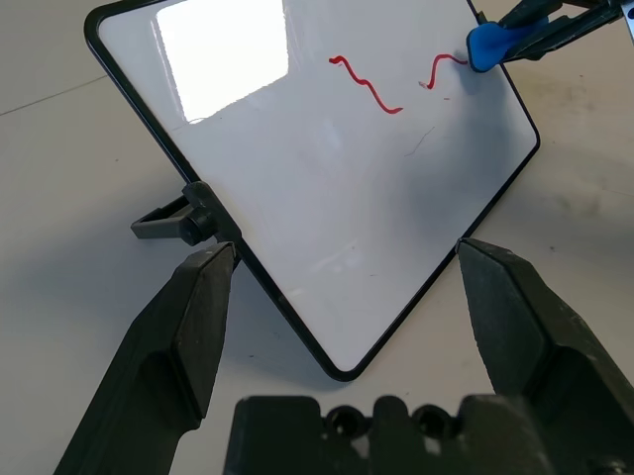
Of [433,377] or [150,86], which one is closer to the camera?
[150,86]

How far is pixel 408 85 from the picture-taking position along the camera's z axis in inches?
5.46

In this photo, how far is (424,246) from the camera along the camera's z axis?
0.427 feet

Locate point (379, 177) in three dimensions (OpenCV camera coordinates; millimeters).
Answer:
(20, -20, 124)

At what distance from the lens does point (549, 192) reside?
0.169m

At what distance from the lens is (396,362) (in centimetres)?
11.4

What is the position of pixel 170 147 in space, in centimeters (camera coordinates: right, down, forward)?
(-3.3, -2.1, 8.8)

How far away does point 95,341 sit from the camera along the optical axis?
0.380 ft

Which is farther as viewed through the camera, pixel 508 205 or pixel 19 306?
pixel 508 205

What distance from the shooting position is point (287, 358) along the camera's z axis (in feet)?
0.372

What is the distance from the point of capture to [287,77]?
4.31 inches

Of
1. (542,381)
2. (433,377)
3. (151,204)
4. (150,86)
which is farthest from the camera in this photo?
(151,204)

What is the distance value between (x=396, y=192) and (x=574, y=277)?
0.074 m

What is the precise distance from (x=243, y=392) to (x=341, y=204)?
59mm

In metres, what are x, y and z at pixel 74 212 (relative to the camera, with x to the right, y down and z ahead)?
(-0.095, -0.011, 0.152)

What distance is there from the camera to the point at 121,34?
0.086m

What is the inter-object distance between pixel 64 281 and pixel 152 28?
3.44 inches

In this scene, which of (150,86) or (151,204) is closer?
(150,86)

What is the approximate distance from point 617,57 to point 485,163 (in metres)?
0.186

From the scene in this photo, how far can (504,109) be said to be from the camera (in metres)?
0.174

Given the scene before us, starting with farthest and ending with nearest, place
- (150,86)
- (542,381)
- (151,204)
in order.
(151,204), (150,86), (542,381)

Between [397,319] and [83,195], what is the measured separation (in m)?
0.133
